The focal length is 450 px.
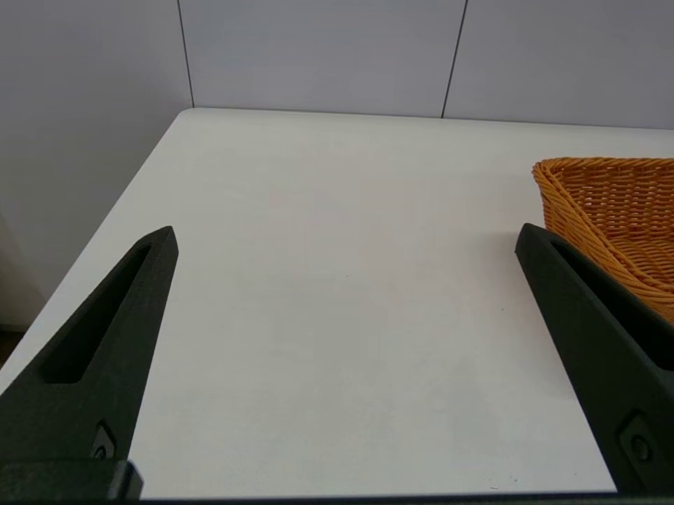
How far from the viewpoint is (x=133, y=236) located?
17.48 inches

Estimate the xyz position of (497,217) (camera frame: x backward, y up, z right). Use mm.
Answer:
(-524, 39, 182)

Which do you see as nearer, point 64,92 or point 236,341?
point 236,341

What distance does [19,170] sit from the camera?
0.783m

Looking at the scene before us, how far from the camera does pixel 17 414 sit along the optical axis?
64 millimetres

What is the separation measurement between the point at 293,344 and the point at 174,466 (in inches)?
4.82

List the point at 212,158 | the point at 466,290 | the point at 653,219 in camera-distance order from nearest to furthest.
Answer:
the point at 466,290, the point at 653,219, the point at 212,158

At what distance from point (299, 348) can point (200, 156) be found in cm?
33.1

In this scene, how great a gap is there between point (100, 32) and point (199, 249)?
1.384 ft

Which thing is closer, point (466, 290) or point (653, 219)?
point (466, 290)

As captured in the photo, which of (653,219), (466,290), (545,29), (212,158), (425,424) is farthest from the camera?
(545,29)

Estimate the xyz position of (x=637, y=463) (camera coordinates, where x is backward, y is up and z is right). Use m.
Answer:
(-0.078, -0.036, 0.051)

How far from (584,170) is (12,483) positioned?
0.495 m

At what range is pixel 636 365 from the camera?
7.9 centimetres

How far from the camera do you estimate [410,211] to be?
0.518 meters

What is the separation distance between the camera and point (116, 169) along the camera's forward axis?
2.569 feet

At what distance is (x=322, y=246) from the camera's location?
1.501ft

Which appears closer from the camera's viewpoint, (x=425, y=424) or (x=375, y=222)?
(x=425, y=424)

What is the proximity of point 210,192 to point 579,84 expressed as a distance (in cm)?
57.7

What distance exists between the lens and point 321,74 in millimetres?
679

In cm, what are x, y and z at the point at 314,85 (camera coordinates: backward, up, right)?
(-68.8, 25.4, -3.5)

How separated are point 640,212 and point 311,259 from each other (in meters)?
0.343

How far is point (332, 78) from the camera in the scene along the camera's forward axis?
0.683 m
